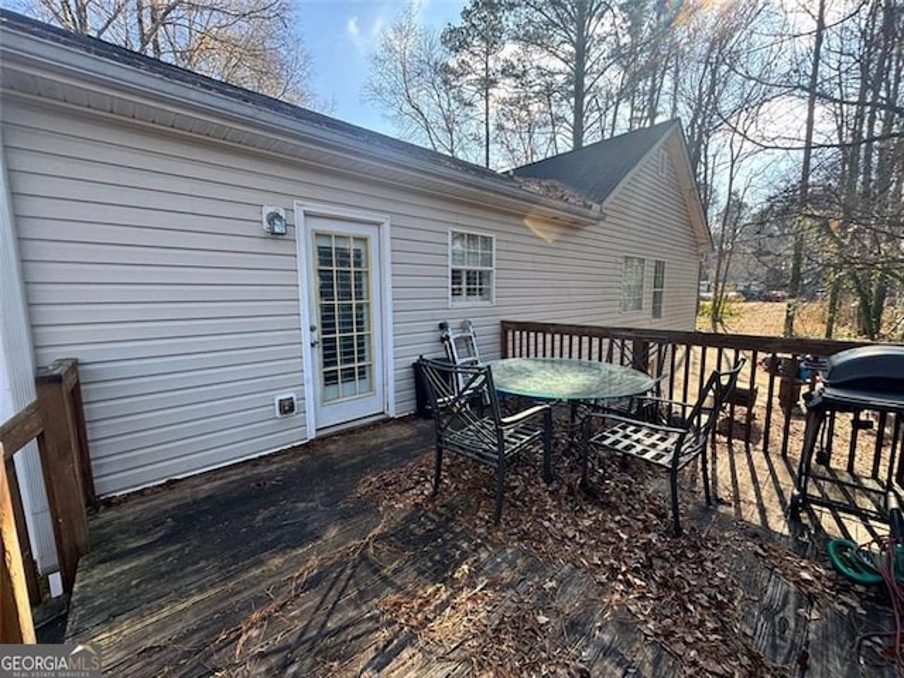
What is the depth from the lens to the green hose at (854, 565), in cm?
194.4
